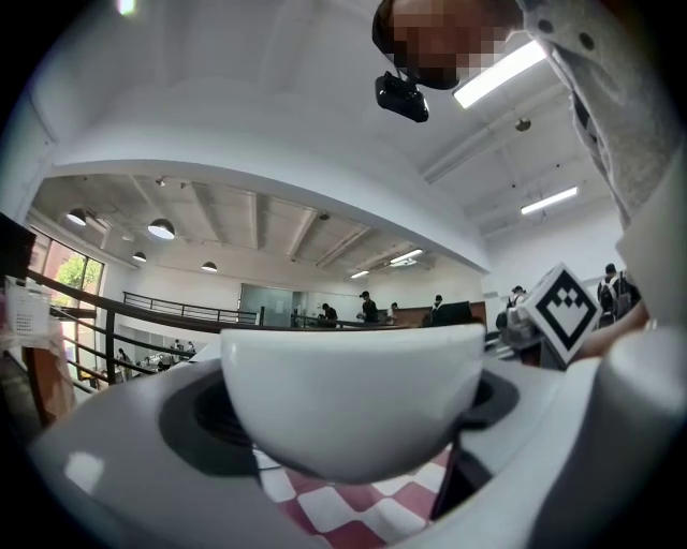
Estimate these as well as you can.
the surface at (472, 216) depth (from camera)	320 cm
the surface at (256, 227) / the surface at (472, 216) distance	577 cm
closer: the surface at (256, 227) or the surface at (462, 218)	the surface at (462, 218)
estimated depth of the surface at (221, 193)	302 cm
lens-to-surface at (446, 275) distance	455 cm
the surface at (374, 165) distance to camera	190 cm
